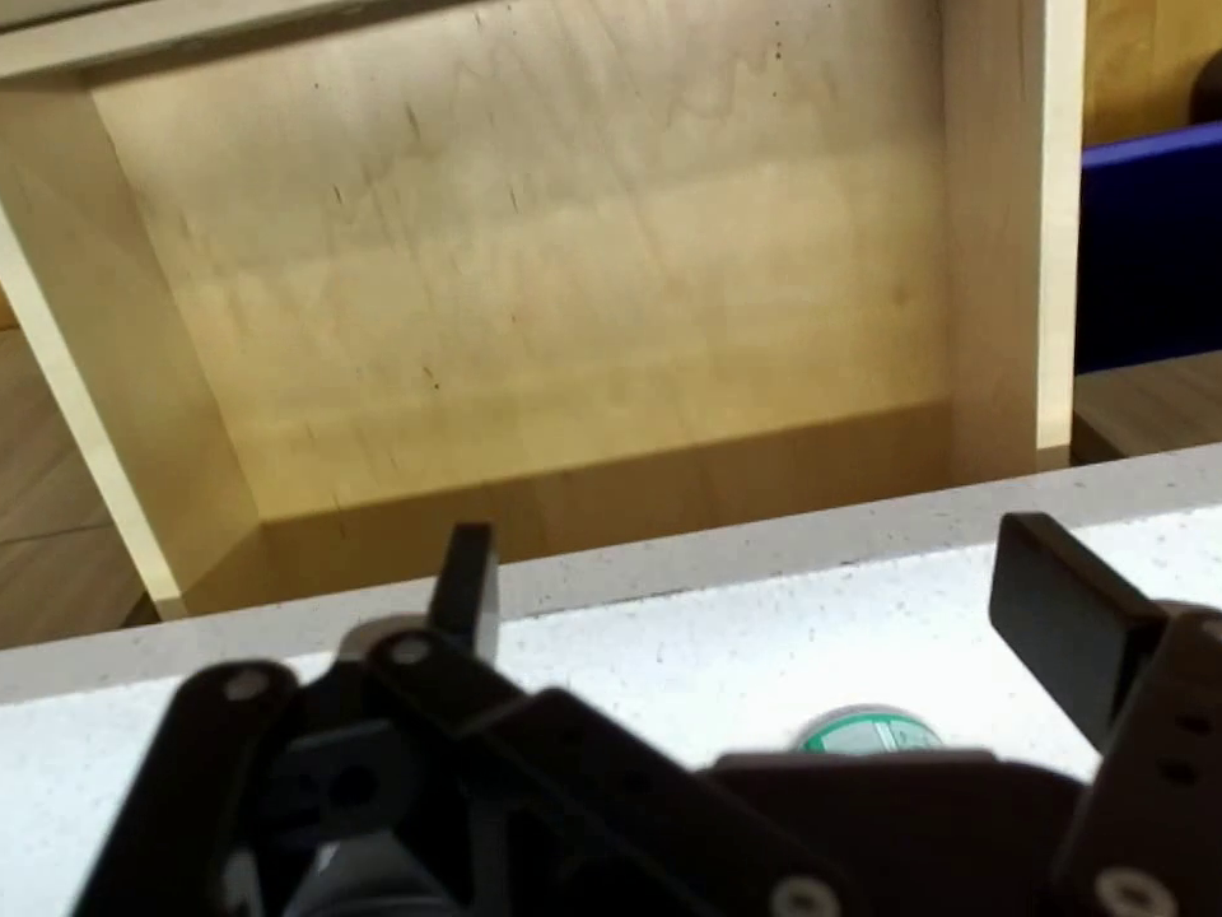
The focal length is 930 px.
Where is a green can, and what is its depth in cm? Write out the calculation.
Location: (872, 727)
Endpoints: (806, 729), (931, 729)
Size in pixels = 931 - 806 = 125 px
True size ≈ 4.1 cm
Depth = focal length · true size / size in pixels = 930 · 4.1 / 125 = 30.5 cm
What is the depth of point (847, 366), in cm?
43.0
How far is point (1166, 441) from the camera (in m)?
0.386
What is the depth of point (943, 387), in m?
0.434
